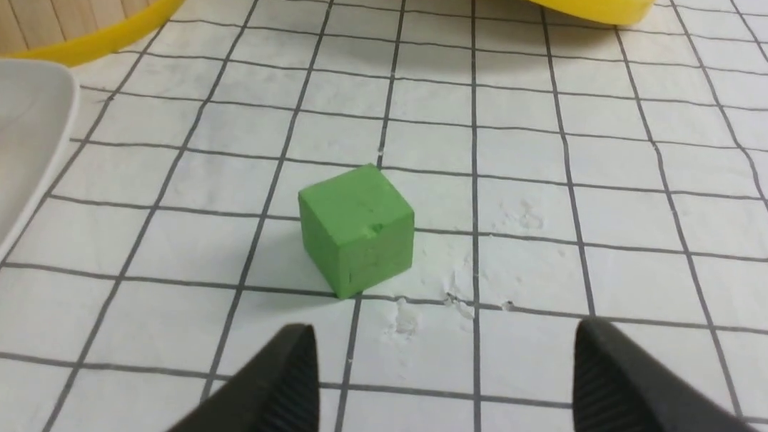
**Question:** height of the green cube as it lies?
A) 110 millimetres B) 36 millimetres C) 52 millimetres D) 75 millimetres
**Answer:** B

